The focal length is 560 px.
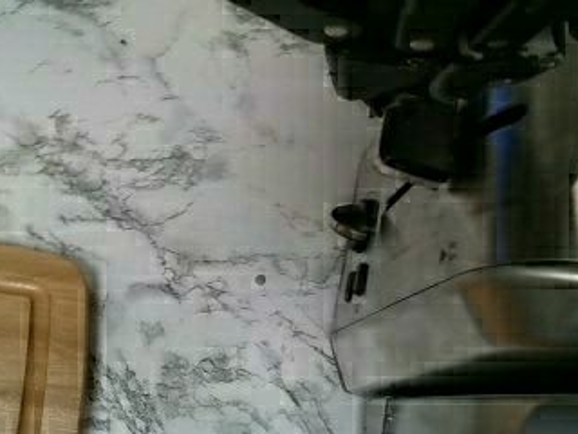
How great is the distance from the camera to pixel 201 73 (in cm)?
35.8

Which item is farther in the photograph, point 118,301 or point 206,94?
point 206,94

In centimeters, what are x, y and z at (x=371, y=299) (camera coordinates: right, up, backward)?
(3.6, -3.6, -24.6)

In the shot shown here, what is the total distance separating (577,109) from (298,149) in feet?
0.66

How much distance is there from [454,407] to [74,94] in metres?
0.27

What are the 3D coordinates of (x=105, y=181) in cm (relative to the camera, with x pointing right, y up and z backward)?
(-10.5, 2.0, -32.0)

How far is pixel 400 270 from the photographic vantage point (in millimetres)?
222

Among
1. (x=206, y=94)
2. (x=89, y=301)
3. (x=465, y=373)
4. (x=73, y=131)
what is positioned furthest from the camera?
(x=206, y=94)

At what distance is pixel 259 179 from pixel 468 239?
182mm

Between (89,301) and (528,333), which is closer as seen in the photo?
(528,333)

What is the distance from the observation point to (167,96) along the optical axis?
347mm

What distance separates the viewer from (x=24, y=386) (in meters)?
0.26

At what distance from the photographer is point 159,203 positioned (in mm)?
323

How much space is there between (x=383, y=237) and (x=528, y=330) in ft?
0.31

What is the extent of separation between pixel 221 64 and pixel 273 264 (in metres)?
0.14

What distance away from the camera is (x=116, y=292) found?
300mm

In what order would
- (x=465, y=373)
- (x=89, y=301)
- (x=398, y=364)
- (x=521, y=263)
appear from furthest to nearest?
(x=89, y=301), (x=398, y=364), (x=465, y=373), (x=521, y=263)

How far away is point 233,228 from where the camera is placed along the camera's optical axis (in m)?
0.33

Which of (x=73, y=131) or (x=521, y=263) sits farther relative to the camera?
(x=73, y=131)

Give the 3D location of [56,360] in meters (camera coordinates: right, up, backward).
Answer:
(-0.109, -0.068, -0.266)

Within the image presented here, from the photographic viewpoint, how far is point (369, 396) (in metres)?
0.27

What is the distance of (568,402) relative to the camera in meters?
0.11

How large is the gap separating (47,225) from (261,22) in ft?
0.64
